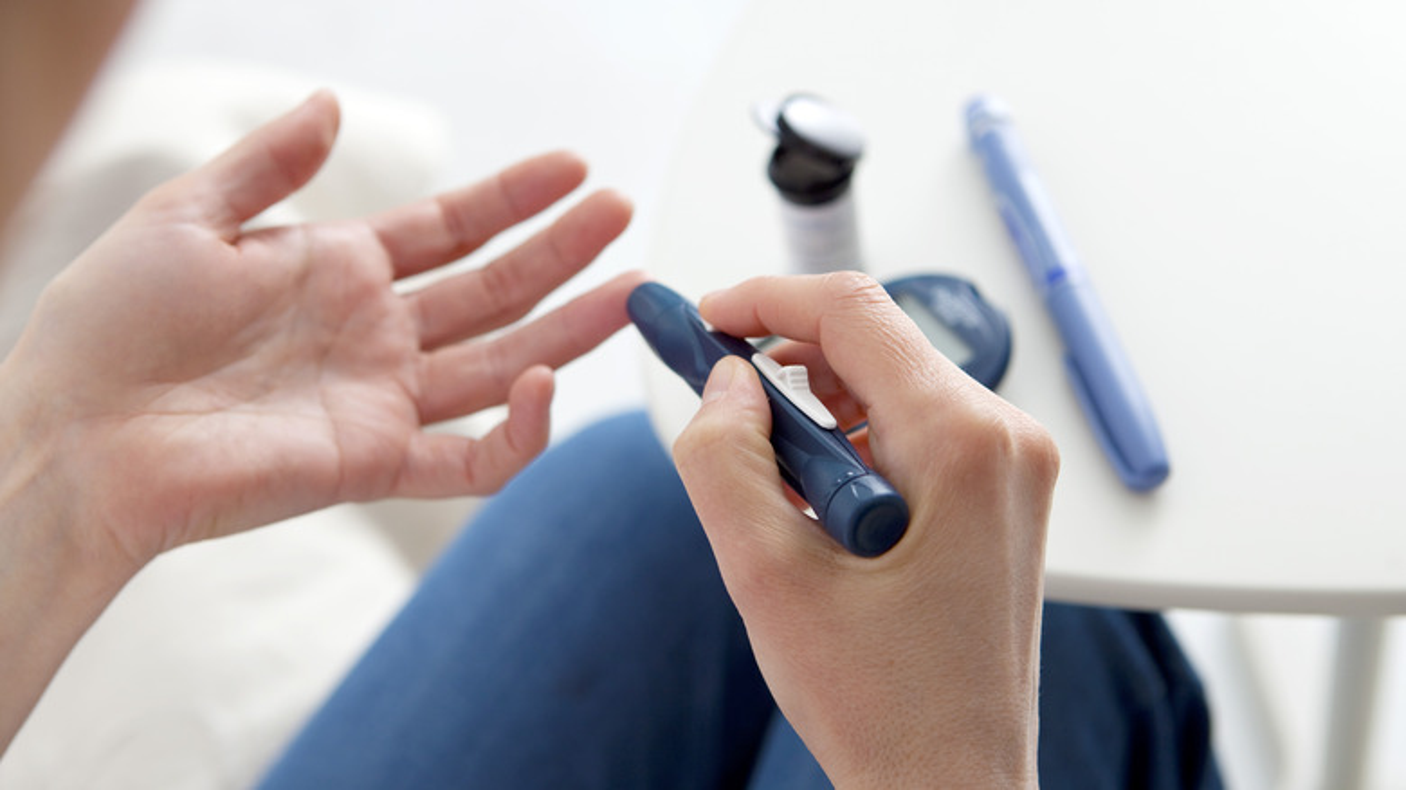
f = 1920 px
<question>Actual length of the blue insulin pen at (1071, 303), please. [inches] Answer in a sentence.</question>
<answer>It's 5.4 inches long.</answer>
<question>Which is farther out, the blue lancing device at (792, 424) or the white bottle at (815, 181)? Answer in a sentence.</question>
<answer>The white bottle is further away.</answer>
<question>Let's figure out how wide the blue insulin pen at (1071, 303) is. [inches] Tell me briefly.</question>
<answer>Best guess: 0.6 inches.</answer>
